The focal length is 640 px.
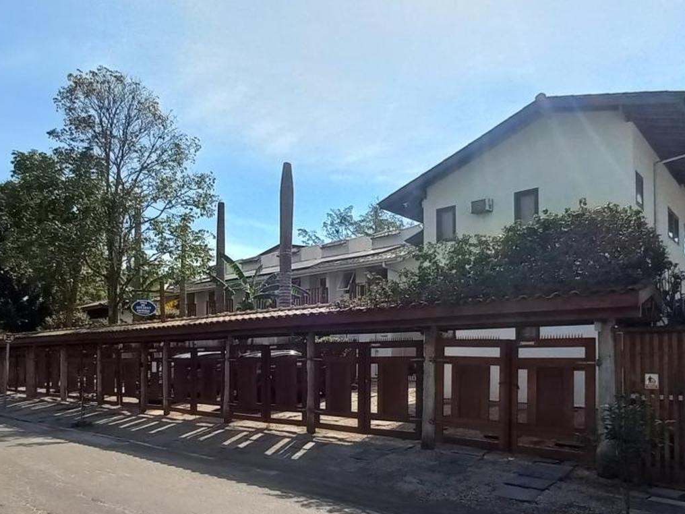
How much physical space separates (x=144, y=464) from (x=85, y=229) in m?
15.8

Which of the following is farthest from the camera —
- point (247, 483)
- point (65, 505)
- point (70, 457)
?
point (70, 457)

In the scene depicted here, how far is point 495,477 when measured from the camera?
9525 mm

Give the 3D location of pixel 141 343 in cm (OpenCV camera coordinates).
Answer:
(-612, 265, 1886)

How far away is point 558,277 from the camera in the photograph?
10478mm

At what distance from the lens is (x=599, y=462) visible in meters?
9.47

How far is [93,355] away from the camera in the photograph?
71.7 ft

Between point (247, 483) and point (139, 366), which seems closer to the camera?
point (247, 483)

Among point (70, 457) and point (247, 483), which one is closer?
point (247, 483)

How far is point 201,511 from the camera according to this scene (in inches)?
287

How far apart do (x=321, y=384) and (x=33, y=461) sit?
6.43 metres

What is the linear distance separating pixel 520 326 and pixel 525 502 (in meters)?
3.26

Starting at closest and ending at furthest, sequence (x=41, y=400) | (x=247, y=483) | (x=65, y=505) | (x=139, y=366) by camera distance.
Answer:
(x=65, y=505)
(x=247, y=483)
(x=139, y=366)
(x=41, y=400)

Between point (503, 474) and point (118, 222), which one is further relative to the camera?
point (118, 222)

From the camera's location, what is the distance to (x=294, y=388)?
1542cm

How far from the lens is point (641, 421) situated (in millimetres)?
8369

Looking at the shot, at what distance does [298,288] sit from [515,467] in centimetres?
2272

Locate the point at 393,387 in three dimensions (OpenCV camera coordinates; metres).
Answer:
(1.03, 2.73, 13.12)

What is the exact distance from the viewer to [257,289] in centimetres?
3473

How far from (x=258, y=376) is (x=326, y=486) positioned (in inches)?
266

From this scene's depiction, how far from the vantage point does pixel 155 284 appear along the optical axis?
27.3m

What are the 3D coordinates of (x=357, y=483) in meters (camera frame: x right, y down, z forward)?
(0.23, 3.57, 9.75)

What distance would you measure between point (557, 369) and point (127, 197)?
19.7 metres
